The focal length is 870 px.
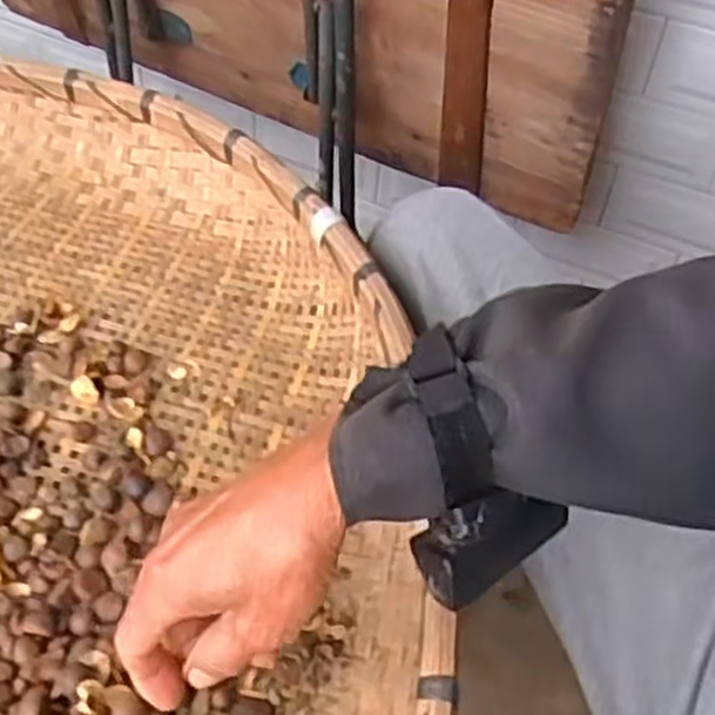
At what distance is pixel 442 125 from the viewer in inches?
36.40

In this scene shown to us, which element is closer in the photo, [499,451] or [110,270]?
[499,451]

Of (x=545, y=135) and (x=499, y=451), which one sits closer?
(x=499, y=451)

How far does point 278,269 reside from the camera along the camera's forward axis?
2.207 feet

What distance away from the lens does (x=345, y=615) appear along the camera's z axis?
0.517m

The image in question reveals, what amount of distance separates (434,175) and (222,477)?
57.3 cm

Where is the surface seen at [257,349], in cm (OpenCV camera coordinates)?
(-7.2, -0.7, 63.1)

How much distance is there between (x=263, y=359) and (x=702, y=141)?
0.607m

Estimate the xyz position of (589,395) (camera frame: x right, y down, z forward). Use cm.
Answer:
(9.9, 1.5, 38.3)

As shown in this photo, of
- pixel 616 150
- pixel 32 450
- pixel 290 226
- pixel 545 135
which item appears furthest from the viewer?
pixel 616 150

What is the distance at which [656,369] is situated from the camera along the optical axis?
377 millimetres

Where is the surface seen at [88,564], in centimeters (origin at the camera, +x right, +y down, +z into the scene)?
(-15.4, 11.6, 52.1)

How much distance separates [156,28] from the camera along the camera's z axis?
1.085m

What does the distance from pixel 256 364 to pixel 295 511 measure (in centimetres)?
24.6

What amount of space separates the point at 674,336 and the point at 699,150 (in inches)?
26.60

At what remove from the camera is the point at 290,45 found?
98.5 cm

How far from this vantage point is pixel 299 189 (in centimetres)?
63.4

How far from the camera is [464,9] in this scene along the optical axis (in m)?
0.806

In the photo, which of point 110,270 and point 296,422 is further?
point 110,270

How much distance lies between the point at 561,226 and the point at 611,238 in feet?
0.528

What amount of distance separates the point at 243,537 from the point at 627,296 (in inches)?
7.82

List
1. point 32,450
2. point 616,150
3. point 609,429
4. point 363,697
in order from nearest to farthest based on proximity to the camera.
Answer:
point 609,429 < point 363,697 < point 32,450 < point 616,150

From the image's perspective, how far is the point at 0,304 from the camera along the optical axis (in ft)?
2.134
